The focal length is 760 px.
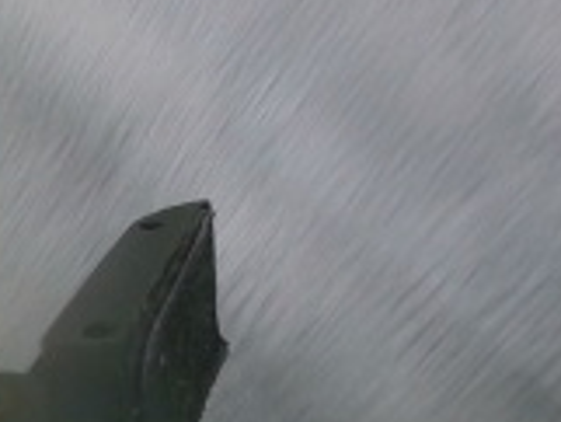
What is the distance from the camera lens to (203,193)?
0.152 metres

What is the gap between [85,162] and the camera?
0.161 meters

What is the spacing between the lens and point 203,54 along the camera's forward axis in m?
0.167

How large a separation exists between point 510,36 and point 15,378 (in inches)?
4.70

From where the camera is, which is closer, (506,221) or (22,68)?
(506,221)

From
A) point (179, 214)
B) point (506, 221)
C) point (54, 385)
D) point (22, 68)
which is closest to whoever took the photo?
point (54, 385)

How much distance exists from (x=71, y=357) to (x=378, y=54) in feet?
0.349

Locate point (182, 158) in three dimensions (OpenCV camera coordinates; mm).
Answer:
(-19, -11, 156)

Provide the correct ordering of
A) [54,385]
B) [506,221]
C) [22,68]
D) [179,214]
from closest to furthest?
[54,385] → [179,214] → [506,221] → [22,68]

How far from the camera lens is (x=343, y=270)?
13.7 centimetres

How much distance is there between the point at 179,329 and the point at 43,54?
11.0 centimetres

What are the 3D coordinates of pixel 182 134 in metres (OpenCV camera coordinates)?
(-0.020, -0.016, 0.159)

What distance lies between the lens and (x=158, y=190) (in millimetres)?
154

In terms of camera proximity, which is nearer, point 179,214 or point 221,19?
point 179,214

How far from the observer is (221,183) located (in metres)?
0.152

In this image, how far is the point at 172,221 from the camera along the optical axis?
0.322 feet

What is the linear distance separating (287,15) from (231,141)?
0.109 ft

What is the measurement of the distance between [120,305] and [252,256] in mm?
66

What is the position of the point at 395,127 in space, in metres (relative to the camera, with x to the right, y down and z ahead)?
(0.023, -0.017, 0.149)

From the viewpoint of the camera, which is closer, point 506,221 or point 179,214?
point 179,214

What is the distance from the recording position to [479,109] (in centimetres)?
14.6

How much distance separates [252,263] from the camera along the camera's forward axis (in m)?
0.142
